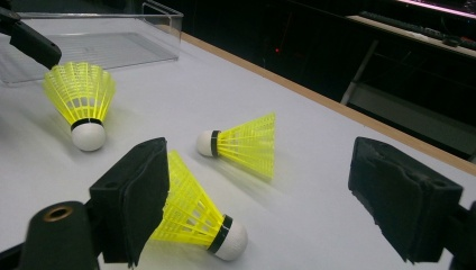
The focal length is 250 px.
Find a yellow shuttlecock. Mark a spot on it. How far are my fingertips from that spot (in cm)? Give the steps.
Where the fingertips would meet: pixel (256, 149), depth ≈ 11.2 cm
Yellow shuttlecock: pixel (78, 84), depth ≈ 23.0 cm
Forward = object depth − fingertip depth = 23.0 − 11.2 = 11.8 cm
Right of the fingertips ≈ -16.0 cm
Down from the fingertips ≈ -5.4 cm
Distance = √(forward² + right² + down²) = √(11.8² + (-16.0)² + (-5.4)²) = 20.6 cm
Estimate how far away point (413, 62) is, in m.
1.398
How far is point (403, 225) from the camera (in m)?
0.067
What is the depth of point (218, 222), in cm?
16.0
